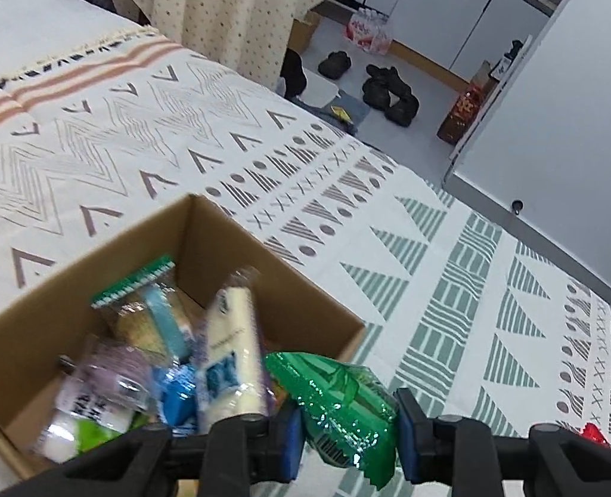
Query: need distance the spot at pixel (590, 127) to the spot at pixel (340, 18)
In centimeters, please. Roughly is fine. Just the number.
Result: 191
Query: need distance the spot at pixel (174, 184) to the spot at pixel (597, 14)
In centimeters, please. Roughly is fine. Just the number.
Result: 130
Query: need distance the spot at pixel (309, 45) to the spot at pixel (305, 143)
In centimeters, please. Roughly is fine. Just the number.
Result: 172
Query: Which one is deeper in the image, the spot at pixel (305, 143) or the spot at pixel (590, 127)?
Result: spot at pixel (590, 127)
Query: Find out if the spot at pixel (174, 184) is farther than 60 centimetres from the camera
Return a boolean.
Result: false
